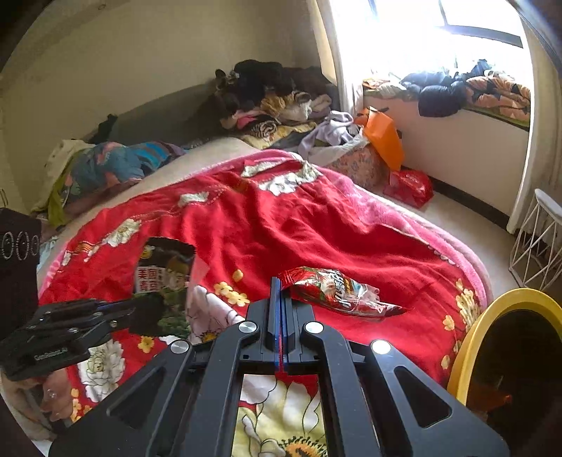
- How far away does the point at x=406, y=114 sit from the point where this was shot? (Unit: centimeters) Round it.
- approx. 121 cm
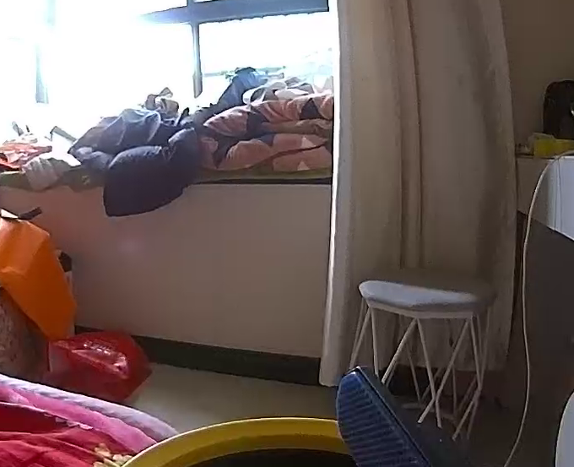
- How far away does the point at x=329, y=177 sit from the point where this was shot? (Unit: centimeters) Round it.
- approx. 156 cm
